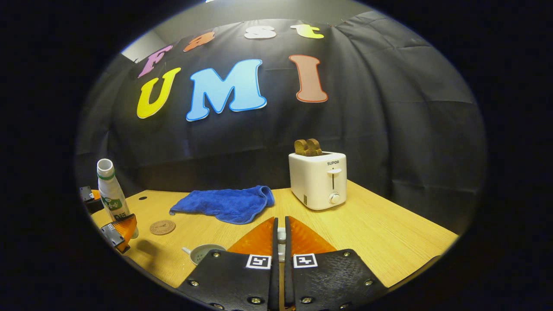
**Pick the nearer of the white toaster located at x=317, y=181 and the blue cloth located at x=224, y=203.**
the white toaster

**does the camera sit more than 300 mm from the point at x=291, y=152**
yes

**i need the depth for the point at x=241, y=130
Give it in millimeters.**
561 mm

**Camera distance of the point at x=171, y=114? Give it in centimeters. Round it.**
49 cm

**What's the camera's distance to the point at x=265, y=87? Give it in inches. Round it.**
22 in

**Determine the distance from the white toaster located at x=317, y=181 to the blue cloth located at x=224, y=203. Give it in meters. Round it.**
0.30 m

